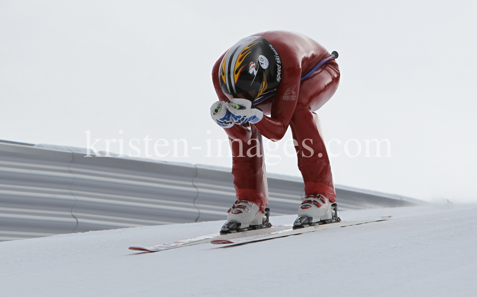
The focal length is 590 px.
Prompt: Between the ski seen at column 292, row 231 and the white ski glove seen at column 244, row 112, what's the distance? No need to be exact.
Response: 0.7 m

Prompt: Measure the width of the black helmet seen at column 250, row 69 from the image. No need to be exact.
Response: 0.3 m

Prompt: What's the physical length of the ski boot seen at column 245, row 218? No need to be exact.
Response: 0.3 m

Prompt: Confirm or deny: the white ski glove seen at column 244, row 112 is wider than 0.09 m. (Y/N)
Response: Y

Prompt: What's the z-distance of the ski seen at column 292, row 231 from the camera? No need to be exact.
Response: 3.3 m

